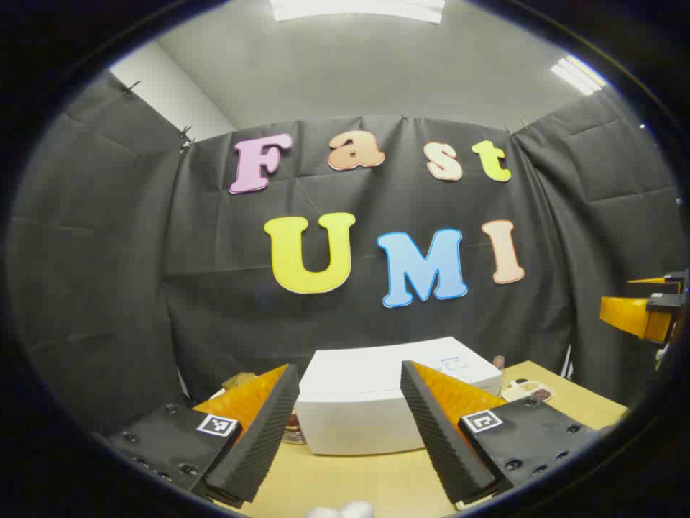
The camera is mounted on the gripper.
Q1. Roughly how far is the closed microwave near [361, 406] from the surface at [497, 173] in the actual scene, in centimeters? Round it.
A1. approx 131 centimeters

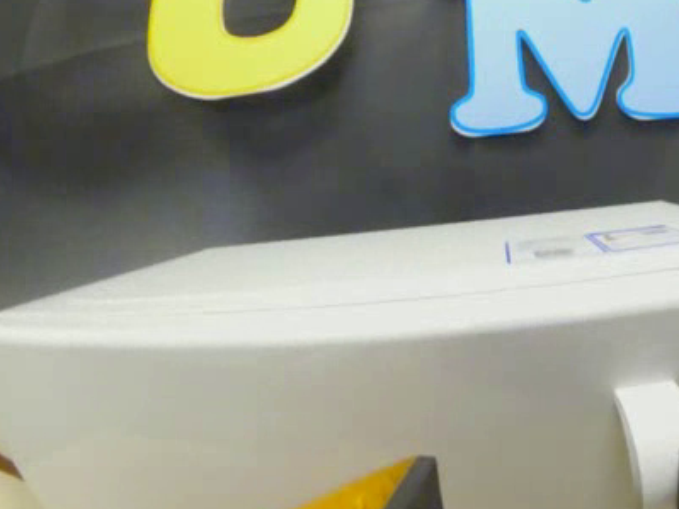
Q2. Roughly how far is the white microwave near [353, 412] from the surface at [235, 62] in the actual scene, in centimeters? Round it.
A2. approx 60 centimeters

